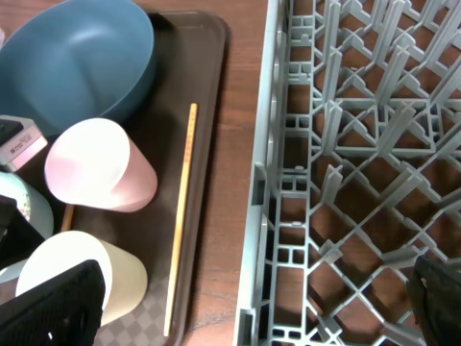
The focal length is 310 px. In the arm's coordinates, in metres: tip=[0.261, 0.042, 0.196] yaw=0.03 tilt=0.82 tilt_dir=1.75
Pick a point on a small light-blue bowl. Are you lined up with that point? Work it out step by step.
Small light-blue bowl: at (71, 73)
Where the gripper would land, going straight down: (285, 292)
Error right in the image ≈ -0.267 m
Error up in the image ≈ 0.262 m
Image right, in the arm's axes = (cos(yaw), sin(yaw)) = (cos(0.03), sin(0.03)) = (1.000, 0.030)
Image up, in the arm's axes = (-sin(yaw), cos(yaw)) = (-0.030, 1.000)
Move = error right × image right + error up × image up = -0.267 × (1.000, 0.030) + 0.262 × (-0.030, 1.000) = (-0.275, 0.254) m
Target = tip + move = (0.261, 0.042) + (-0.275, 0.254) = (-0.014, 0.296) m
Distance to move = √((-0.275)² + 0.254²) = 0.374 m
Lined up (within 0.02 m)? 0.374 ≥ 0.02, so no
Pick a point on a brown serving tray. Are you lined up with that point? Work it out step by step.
Brown serving tray: at (190, 32)
Where the gripper would land, going straight down: (285, 292)
Error right in the image ≈ -0.112 m
Error up in the image ≈ 0.313 m
Image right, in the arm's axes = (cos(yaw), sin(yaw)) = (cos(0.03), sin(0.03)) = (1.000, 0.030)
Image up, in the arm's axes = (-sin(yaw), cos(yaw)) = (-0.030, 1.000)
Move = error right × image right + error up × image up = -0.112 × (1.000, 0.030) + 0.313 × (-0.030, 1.000) = (-0.121, 0.310) m
Target = tip + move = (0.261, 0.042) + (-0.121, 0.310) = (0.140, 0.352) m
Distance to move = √((-0.121)² + 0.310²) = 0.333 m
Lined up (within 0.02 m)? 0.333 ≥ 0.02, so no
